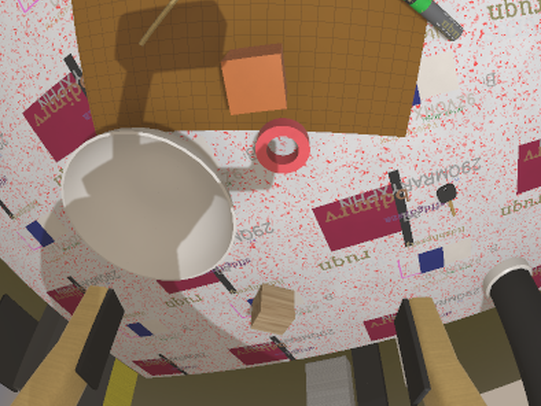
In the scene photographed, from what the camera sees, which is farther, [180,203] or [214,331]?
[214,331]

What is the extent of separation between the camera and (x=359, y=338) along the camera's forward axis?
580 mm

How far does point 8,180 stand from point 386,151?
1.644ft

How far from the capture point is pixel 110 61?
298 millimetres

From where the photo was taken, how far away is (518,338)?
359 millimetres

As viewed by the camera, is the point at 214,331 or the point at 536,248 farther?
the point at 214,331

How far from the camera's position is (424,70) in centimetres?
29.1

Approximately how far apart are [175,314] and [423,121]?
0.484m

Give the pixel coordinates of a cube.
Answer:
(256, 78)

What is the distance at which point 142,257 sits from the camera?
1.316 feet

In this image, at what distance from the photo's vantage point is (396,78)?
29.9 cm

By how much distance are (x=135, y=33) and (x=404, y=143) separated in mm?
295

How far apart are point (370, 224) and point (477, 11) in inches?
10.88

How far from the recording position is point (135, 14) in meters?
0.271

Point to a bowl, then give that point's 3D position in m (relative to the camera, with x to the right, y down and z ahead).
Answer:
[148,203], at (-0.149, 0.000, 0.401)

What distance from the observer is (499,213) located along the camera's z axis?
1.281 feet

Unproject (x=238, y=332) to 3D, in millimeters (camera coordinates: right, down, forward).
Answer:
(-60, 230, 577)

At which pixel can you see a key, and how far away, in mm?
(448,195), 375 mm

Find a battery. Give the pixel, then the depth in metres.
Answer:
[431,11], 0.240 metres

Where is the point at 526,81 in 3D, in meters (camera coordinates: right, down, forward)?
(0.272, -0.136, 0.280)
